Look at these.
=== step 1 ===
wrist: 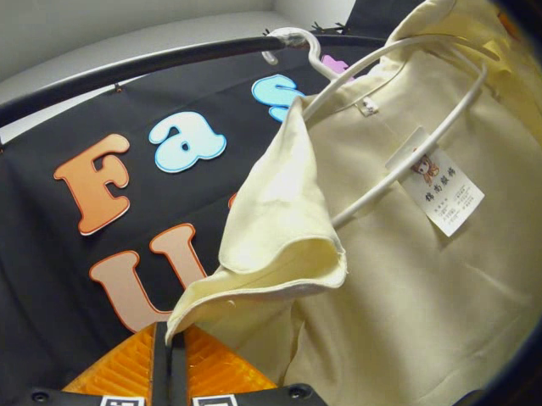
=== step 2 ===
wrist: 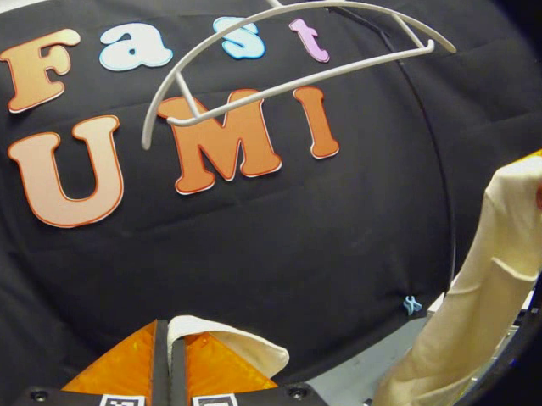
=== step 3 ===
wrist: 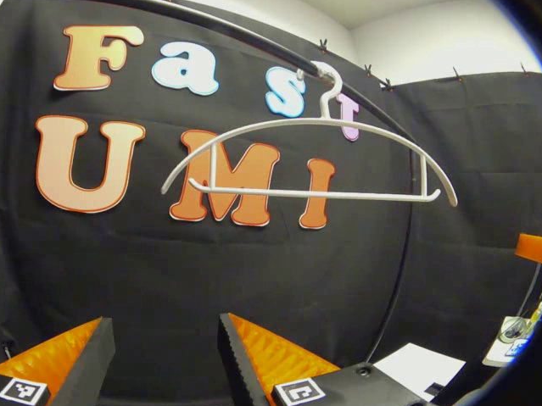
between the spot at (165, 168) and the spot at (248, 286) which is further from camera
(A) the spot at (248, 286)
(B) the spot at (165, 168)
A
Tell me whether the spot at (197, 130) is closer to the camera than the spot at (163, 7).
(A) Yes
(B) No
B
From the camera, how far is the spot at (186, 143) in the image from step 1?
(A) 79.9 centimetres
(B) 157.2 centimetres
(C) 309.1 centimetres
A
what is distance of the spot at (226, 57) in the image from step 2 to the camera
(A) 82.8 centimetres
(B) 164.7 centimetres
A
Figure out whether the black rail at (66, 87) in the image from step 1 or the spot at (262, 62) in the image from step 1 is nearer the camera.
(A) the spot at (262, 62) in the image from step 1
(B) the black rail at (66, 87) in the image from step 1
B
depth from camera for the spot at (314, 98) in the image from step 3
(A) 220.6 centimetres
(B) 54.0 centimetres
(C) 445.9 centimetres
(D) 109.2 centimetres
D
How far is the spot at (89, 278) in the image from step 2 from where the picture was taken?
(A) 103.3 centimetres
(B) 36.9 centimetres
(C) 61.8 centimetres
C
